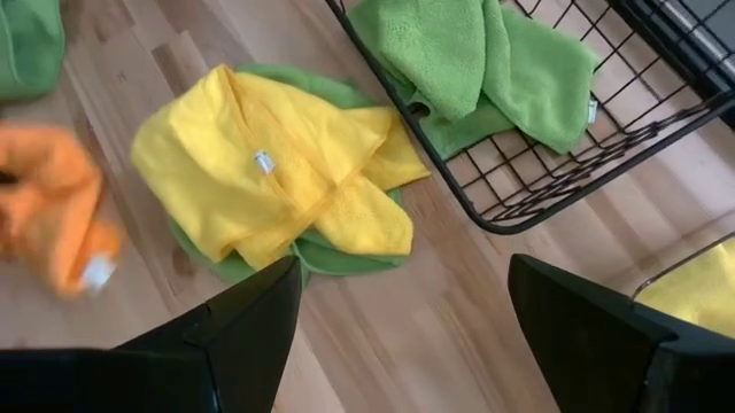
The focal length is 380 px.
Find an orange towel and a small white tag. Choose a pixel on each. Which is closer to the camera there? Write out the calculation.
Orange towel: pixel (62, 242), depth ≈ 33.6 cm
Small white tag: pixel (264, 160), depth ≈ 28.0 cm
Depths: 28.0 < 33.6
Answer: small white tag
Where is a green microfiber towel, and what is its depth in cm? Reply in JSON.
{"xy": [31, 29], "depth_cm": 39.6}
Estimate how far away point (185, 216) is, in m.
0.306
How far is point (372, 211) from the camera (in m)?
0.310
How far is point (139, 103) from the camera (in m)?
0.386
